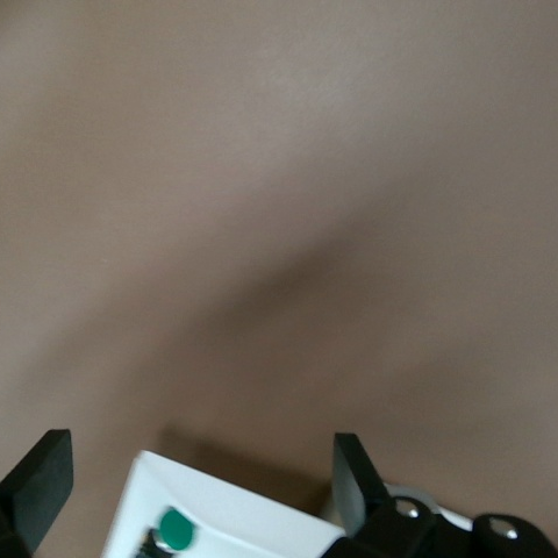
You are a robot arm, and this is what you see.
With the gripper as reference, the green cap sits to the left.
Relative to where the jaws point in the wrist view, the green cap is 7.8 inches down.
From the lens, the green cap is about 16.4 inches away.
